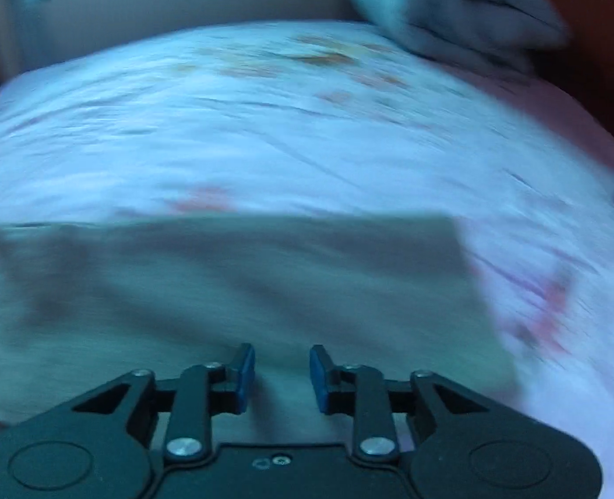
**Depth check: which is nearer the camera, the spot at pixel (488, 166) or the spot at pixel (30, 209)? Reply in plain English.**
Should be the spot at pixel (30, 209).

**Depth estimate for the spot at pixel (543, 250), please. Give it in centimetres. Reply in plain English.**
About 24.5 centimeters.

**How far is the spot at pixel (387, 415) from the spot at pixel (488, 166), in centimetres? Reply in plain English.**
My estimate is 34.7 centimeters.

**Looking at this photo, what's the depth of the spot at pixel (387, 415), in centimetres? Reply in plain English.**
Its depth is about 6.6 centimeters.

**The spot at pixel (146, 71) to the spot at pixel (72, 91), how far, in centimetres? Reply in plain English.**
Around 18.7 centimeters.

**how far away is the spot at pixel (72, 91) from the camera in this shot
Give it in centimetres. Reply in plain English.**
52.4 centimeters.

